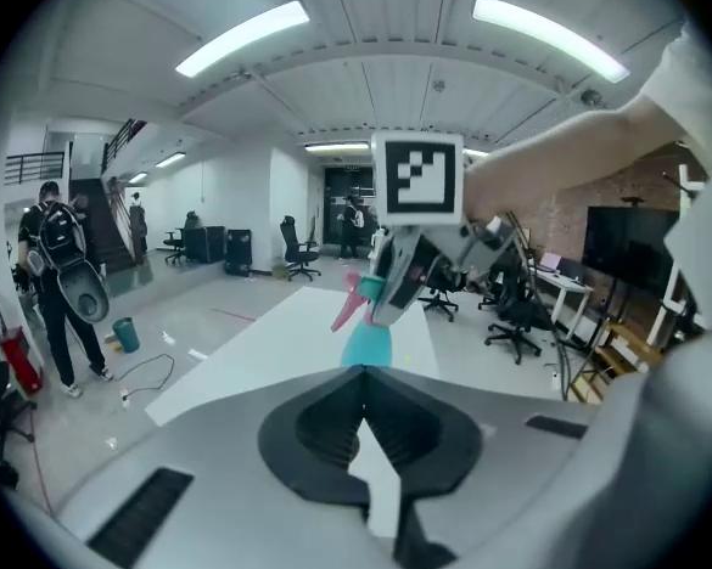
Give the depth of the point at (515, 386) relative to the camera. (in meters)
1.300 m.
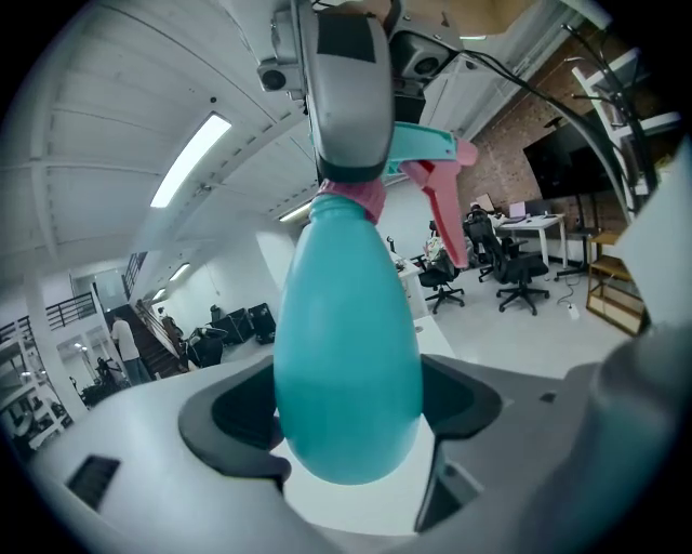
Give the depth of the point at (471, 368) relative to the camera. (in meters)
0.052 m.
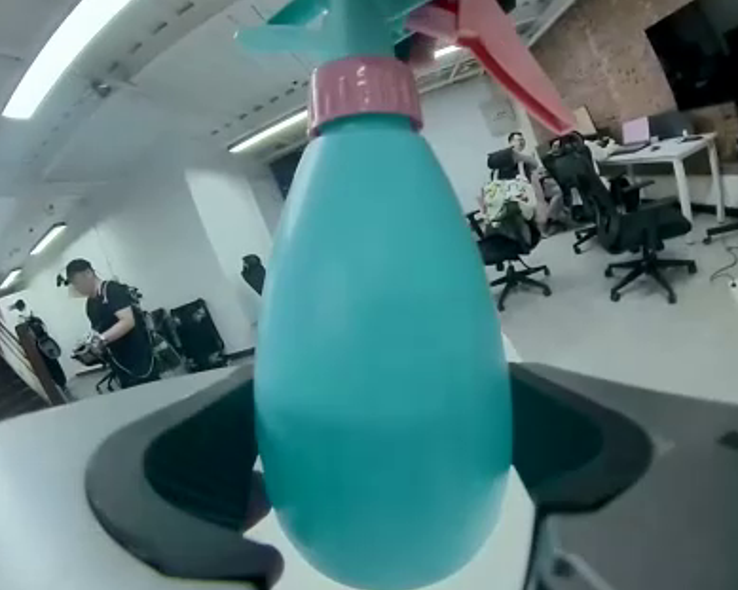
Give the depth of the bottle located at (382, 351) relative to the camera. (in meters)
0.060 m.
